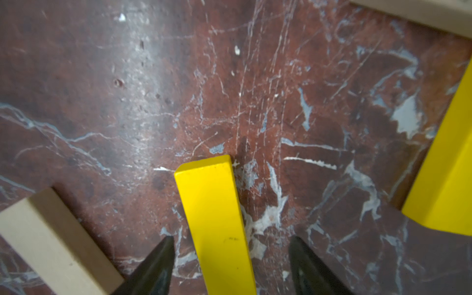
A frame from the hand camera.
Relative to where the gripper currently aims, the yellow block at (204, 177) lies 0.6 inches left and 1.5 inches up.
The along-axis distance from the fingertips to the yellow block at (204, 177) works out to 0.3 inches.
